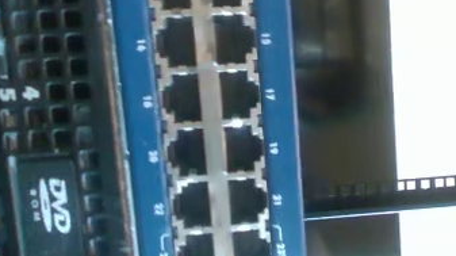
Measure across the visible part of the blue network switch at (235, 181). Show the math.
Physical size ≈ 4.2 cm
Endpoints: (133, 188), (297, 177)
Apparent size = √((297 − 133)² + (188 − 177)²) = 164 px
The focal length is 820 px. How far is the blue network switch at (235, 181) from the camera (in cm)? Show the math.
Distance from the camera = focal length × physical size / apparent size = 820 × 4.2 / 164 = 21.0 cm
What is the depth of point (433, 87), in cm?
301.4
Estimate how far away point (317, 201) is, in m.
0.960
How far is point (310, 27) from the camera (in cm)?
290.8
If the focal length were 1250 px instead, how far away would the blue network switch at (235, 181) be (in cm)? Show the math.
Distance from the camera = focal length × physical size / apparent size = 1250 × 4.2 / 164 = 32.0 cm
